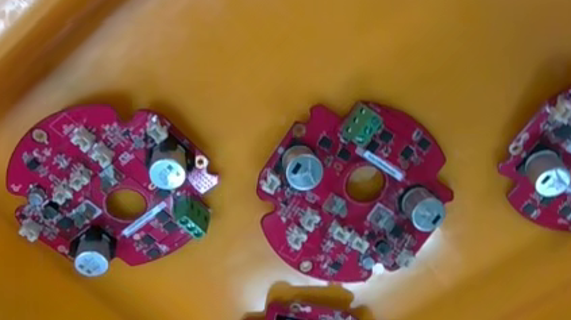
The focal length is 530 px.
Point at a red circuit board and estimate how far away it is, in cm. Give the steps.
Position in the image: (46, 161)
Opposite edges: (7, 170), (201, 195)
Size in pixels = √((201 - 7)² + (195 - 170)²) = 196 px
Real size ≈ 8.6 cm
Distance = focal length × real size / size in pixels = 530 × 8.6 / 196 = 23.3 cm
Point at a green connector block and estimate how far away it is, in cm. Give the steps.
Position in the image: (361, 124)
Opposite edges: (352, 141), (372, 111)
Size in pixels = √((372 - 352)² + (141 - 111)²) = 36 px
Real size ≈ 1.6 cm
Distance = focal length × real size / size in pixels = 530 × 1.6 / 36 = 23.6 cm
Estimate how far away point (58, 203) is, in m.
0.237
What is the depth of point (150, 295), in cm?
28.6
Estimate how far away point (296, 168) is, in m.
0.225
